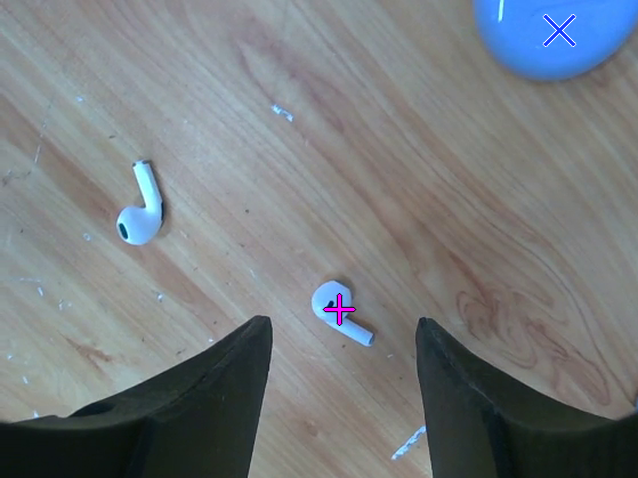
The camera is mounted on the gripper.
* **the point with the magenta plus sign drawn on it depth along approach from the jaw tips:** 2.3 centimeters
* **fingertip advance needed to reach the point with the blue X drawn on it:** 5.5 centimeters
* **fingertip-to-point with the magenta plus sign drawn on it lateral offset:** left 0.3 centimeters
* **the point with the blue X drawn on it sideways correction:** right 6.4 centimeters
